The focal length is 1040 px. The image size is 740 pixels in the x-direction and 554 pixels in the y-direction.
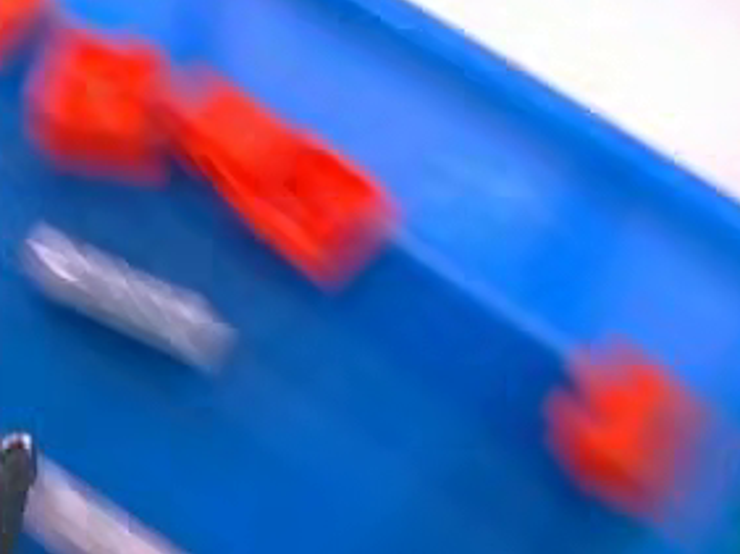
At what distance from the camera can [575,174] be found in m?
0.220

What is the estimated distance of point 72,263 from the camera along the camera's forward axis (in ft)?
0.724

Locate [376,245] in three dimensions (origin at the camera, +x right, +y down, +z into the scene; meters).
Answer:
(0.001, -0.007, 0.247)

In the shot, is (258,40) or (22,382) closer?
(22,382)

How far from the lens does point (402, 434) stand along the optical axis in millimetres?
221

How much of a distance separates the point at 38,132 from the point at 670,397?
155 millimetres

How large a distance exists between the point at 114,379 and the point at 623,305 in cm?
11.6

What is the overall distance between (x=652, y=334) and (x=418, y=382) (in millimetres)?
54

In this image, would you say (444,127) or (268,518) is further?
(444,127)

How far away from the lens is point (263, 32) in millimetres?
275

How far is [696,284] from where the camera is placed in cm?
22.3

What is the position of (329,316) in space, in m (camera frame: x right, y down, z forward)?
(-0.009, 0.009, 0.234)

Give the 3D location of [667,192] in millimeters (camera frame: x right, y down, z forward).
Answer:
(57, -16, 213)

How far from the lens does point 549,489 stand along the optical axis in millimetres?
220

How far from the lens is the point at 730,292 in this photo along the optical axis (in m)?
0.218

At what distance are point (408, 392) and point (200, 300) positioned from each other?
5.0cm

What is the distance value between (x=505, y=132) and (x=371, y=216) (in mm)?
39

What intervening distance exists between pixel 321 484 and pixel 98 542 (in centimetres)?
4.9

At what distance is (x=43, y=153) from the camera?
0.802 feet

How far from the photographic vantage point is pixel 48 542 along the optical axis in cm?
18.4
